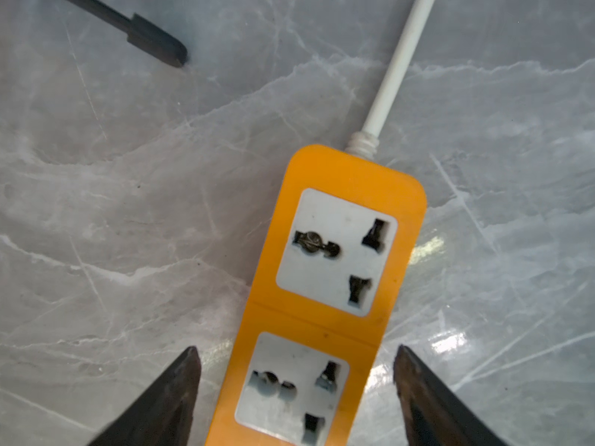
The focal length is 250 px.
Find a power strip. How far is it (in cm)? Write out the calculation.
Position in the image: (348, 215)
Opposite edges: (250, 291), (384, 331)
Apparent size = √((384 - 250)² + (331 - 291)²) = 140 px
Real size ≈ 4.9 cm
Depth = focal length · real size / apparent size = 250 · 4.9 / 140 = 8.8 cm
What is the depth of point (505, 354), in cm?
11.5
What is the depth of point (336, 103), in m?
0.113
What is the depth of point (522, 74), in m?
0.107
